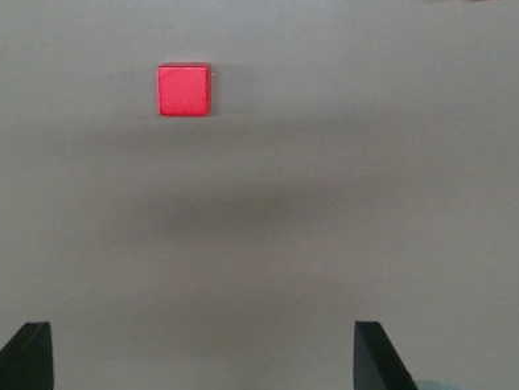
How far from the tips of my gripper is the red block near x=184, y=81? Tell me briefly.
35.6 centimetres away.
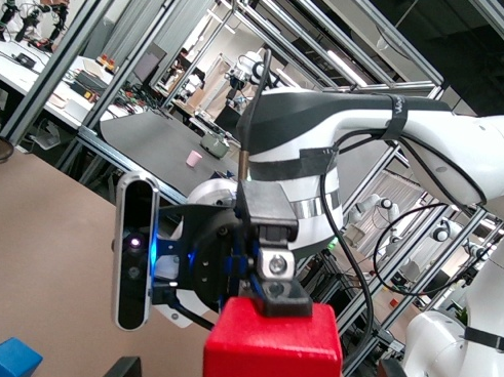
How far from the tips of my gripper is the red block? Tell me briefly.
2.5 centimetres away.
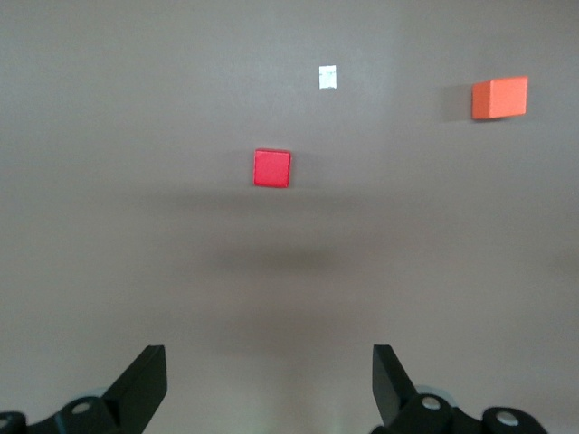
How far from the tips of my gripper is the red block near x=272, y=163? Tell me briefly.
34.5 centimetres away.
